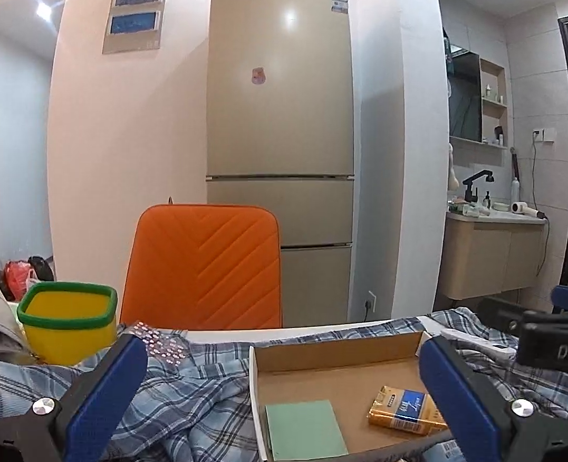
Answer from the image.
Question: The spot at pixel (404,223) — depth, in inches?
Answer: approx. 51.0 in

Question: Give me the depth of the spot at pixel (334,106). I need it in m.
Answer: approx. 1.090 m

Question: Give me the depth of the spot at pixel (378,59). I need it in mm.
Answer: approx. 1376 mm

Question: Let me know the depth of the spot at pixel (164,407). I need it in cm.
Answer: approx. 26.4 cm

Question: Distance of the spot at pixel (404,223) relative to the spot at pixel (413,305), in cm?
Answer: approx. 39.8 cm

